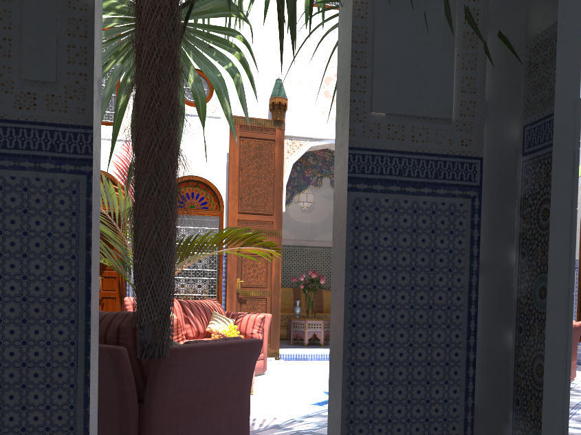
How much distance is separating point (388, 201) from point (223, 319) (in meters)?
3.72

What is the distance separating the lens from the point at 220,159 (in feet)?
21.1

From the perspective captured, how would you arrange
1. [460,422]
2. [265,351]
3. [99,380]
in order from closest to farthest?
[460,422] → [99,380] → [265,351]

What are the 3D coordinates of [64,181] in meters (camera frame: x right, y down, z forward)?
(-0.60, -0.09, 1.66)

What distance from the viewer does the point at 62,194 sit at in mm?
1656

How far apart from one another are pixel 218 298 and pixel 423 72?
4.70m

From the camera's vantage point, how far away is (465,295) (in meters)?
1.83

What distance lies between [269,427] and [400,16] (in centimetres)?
224

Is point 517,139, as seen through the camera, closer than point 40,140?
No

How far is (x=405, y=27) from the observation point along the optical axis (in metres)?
1.88

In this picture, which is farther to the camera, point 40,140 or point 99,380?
point 99,380

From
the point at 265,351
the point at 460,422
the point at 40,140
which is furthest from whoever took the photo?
the point at 265,351

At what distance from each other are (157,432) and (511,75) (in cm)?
174

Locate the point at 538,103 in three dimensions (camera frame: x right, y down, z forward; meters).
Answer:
(0.74, -0.34, 1.86)

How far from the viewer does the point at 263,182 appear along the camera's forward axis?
640 cm

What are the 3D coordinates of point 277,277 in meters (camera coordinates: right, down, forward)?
(-0.14, 0.63, 6.32)

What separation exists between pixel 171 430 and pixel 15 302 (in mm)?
920

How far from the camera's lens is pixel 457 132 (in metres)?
1.88

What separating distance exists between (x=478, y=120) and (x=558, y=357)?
2.51 ft

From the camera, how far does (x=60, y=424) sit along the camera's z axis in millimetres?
1582

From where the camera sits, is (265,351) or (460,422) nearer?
(460,422)

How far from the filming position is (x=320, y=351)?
648 cm

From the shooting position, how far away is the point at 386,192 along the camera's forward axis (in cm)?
182
